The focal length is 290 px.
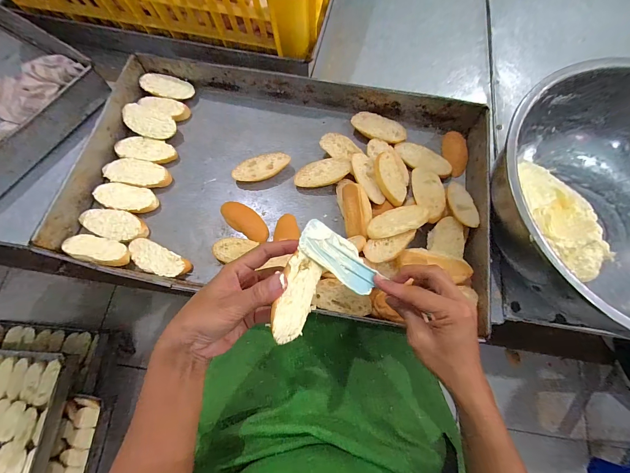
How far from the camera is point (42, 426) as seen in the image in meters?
0.664

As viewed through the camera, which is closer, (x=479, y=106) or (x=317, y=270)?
(x=317, y=270)

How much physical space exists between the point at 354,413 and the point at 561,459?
0.958 metres

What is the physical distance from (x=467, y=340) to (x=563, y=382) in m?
1.017

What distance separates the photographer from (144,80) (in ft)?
1.675

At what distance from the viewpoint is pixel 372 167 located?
18.18 inches

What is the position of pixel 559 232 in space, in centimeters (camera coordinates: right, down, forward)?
(34.0, -0.6, 40.4)

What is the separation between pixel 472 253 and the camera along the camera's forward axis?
424 millimetres

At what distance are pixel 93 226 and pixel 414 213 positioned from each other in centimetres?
47.4

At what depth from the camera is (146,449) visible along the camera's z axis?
240 millimetres

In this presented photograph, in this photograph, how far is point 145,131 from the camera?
49.0 centimetres

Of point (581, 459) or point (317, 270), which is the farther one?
point (581, 459)

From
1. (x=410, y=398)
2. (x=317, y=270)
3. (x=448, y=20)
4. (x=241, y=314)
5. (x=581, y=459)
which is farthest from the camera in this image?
(x=581, y=459)

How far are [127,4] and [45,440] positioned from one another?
93.1 cm

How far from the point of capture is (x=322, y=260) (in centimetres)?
26.8

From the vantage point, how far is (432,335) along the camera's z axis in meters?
0.263

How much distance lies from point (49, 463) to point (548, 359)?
1416mm

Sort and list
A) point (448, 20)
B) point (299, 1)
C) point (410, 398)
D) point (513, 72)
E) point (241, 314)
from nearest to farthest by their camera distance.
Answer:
point (241, 314) → point (410, 398) → point (299, 1) → point (513, 72) → point (448, 20)

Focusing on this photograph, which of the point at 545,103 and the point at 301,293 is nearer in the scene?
the point at 301,293

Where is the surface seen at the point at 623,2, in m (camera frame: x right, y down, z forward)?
(0.705, -0.536, 0.664)

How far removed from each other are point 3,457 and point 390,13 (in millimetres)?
1313

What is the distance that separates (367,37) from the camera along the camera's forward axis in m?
0.596

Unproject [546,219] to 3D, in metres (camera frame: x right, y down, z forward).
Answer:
(0.306, -0.023, 0.383)
